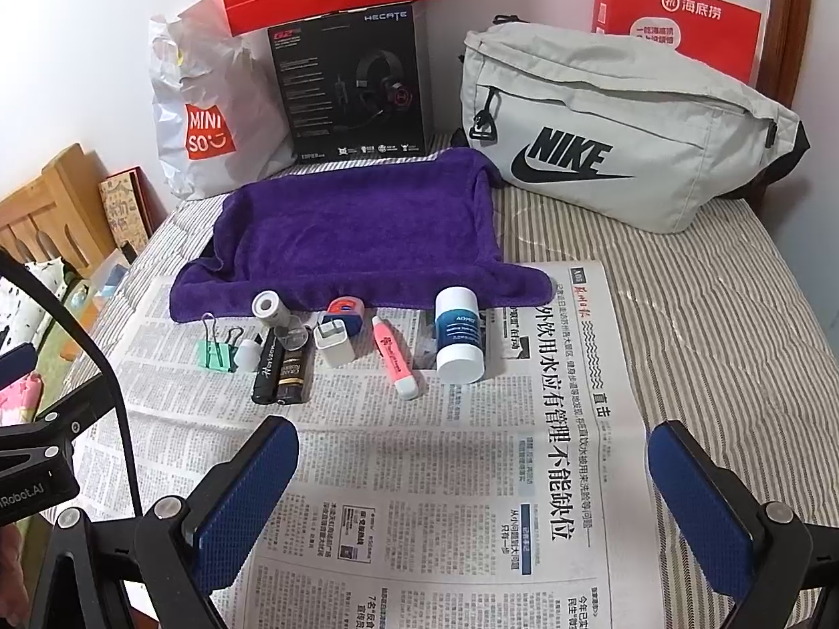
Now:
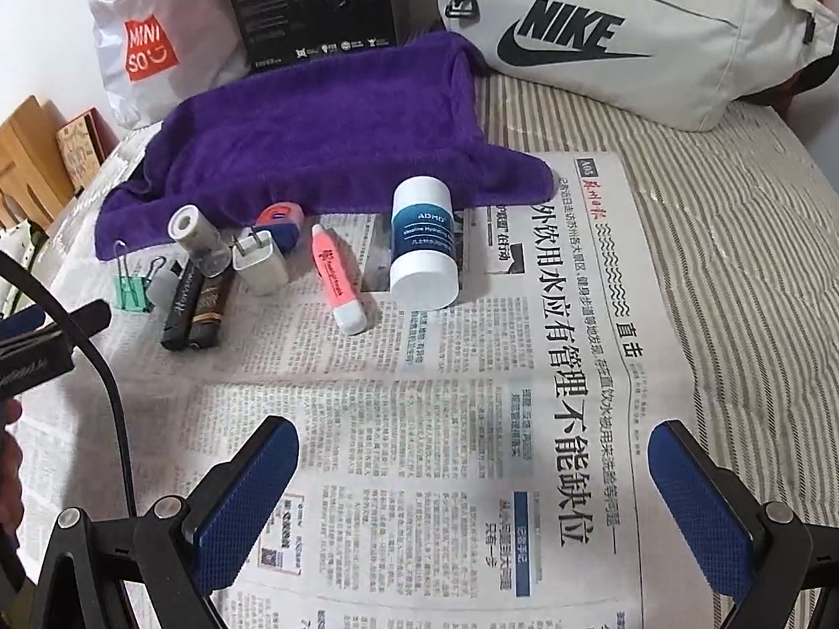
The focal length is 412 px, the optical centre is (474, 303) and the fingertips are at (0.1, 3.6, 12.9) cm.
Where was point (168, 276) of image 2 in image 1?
[251, 345]
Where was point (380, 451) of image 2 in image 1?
[430, 478]
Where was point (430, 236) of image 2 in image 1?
[465, 333]
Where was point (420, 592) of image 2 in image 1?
[456, 572]
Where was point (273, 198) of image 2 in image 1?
[340, 293]
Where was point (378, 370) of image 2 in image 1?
[428, 424]
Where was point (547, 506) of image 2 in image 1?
[543, 514]
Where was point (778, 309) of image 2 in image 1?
[722, 379]
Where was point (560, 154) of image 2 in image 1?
[558, 264]
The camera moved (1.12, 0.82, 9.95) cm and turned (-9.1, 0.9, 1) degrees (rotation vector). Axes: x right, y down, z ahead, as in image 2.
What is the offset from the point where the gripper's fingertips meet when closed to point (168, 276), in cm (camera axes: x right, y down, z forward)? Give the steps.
Same point in image 1: (251, 345)
Lens distortion: too large to triangulate
Estimated depth ≈ 22.9 cm
Right of the camera ≈ -21.3 cm
Down from the camera ≈ -1.9 cm
From the fingertips = (right, down, depth) − fingertips = (-21.3, -1.9, 22.9) − (0.1, 3.6, 12.9) = (-21.4, -5.5, 10.0) cm
Would the fingertips close on that exact spot? no
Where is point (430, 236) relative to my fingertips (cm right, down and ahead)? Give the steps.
Same point in image 1: (465, 333)
Lens distortion: small
Without the rotation = (465, 333) rotated by (9.1, -0.9, -1) degrees = (458, 268)
Disparity in y = 268 − 236 = 32 px
Pixels from centre = 268 − 303 = -35 px
Depth = (focal length × move down − pixels from centre × move ahead) / disparity = (412 × 0.82 − (-35) × 9.95) / 32 = (337.84 − (-348.25)) / 32 = 686.09 / 32 = 21.4 cm
Right of the camera = (x − centre x) × depth / focal length = (430 − 474) × 21.4 / 412 = -2.3 cm
Down from the camera = (y − centre y) × depth / focal length = (236 − 303) × 21.4 / 412 = -3.5 cm
From the fingertips = (right, down, depth) − fingertips = (-2.3, -3.5, 21.4) − (0.1, 3.6, 12.9) = (-2.4, -7.1, 8.5) cm
Would the fingertips close on that exact spot? no
